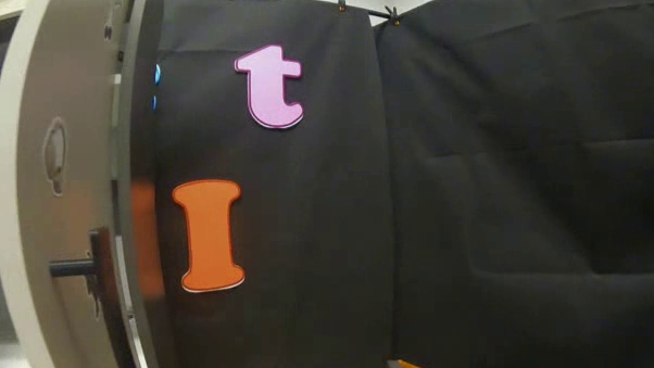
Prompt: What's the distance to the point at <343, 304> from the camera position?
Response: 98.4cm

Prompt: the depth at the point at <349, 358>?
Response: 97.1cm

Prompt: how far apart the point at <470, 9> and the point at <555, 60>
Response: 34.6cm

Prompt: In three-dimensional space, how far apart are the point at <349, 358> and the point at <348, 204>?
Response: 55.8cm

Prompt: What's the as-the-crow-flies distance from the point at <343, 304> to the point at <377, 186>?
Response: 42.3cm

